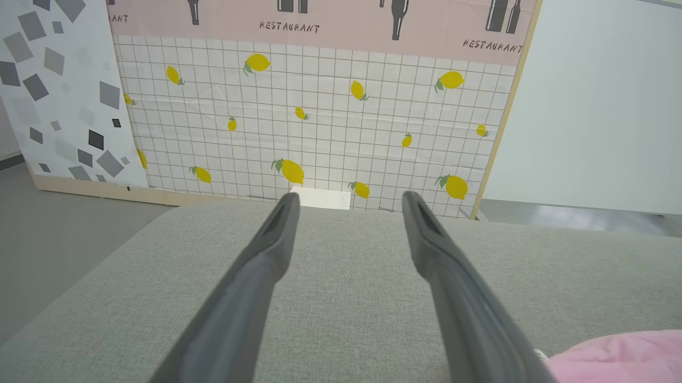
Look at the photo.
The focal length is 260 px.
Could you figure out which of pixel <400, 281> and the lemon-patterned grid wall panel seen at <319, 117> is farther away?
lemon-patterned grid wall panel seen at <319, 117>
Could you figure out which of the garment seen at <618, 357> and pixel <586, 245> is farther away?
pixel <586, 245>
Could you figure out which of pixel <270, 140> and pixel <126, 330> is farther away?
pixel <270, 140>
